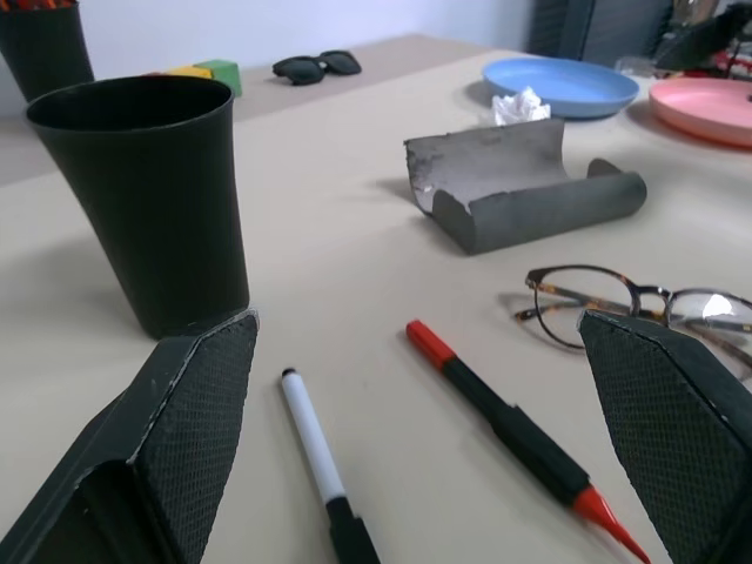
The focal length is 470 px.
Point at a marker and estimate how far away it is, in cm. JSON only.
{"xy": [562, 476], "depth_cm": 17.6}
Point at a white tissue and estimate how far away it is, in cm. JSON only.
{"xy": [518, 108], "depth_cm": 48.3}
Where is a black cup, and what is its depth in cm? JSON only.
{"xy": [176, 235], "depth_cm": 20.4}
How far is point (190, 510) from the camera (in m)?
0.068
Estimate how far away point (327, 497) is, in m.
0.175
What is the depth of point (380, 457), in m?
0.192
